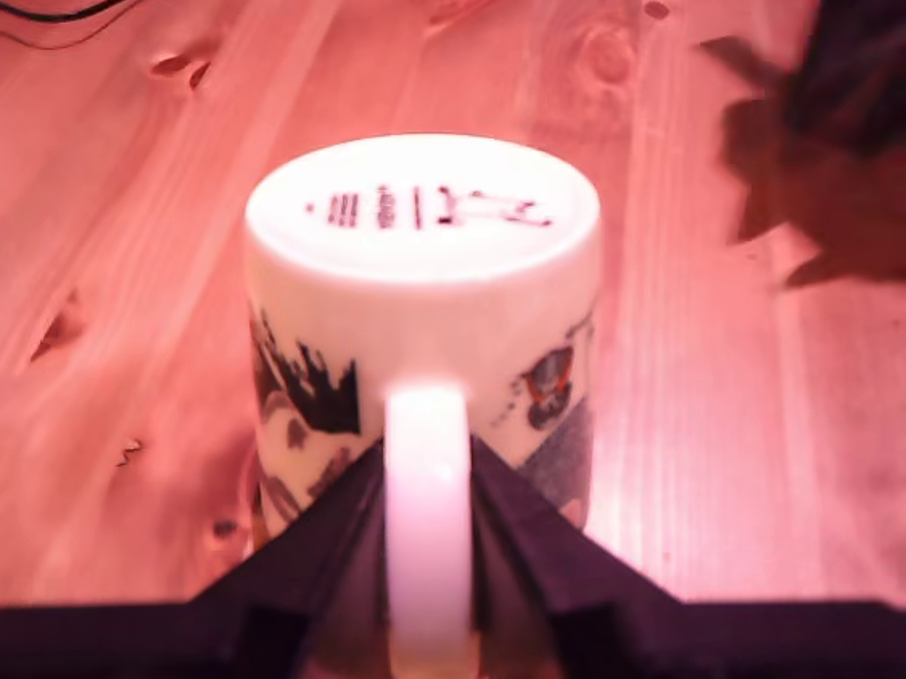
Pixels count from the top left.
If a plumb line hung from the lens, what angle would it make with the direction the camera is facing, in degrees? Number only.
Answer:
33
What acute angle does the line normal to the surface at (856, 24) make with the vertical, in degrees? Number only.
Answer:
66
